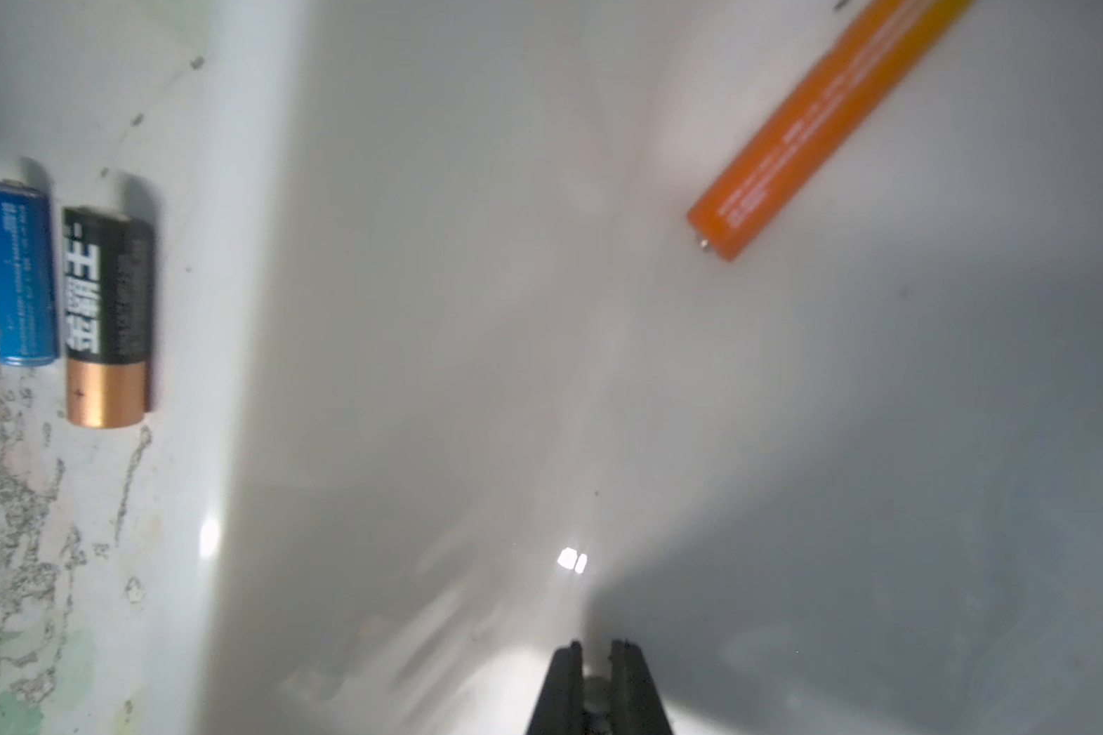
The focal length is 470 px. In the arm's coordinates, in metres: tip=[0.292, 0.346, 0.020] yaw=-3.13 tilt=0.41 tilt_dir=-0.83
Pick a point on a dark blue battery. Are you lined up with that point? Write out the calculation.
Dark blue battery: pixel (24, 325)
Going straight down, the gripper lands at: (588, 656)
Error right in the picture ~ -0.163 m
Error up in the picture ~ 0.061 m
Picture right, in the arm's axes = (cos(yaw), sin(yaw)) = (cos(-3.13), sin(-3.13)) = (-1.000, -0.012)
Picture up, in the arm's axes = (-sin(yaw), cos(yaw)) = (0.012, -1.000)
Move = error right * picture right + error up * picture up = -0.163 * (-1.000, -0.012) + 0.061 * (0.012, -1.000) = (0.164, -0.059) m
Target = tip + move = (0.292, 0.346) + (0.164, -0.059) = (0.456, 0.287) m
Distance to move = sqrt(0.164**2 + (-0.059)**2) = 0.174 m
Lined up (within 0.02 m)? 0.174 >= 0.02, so no
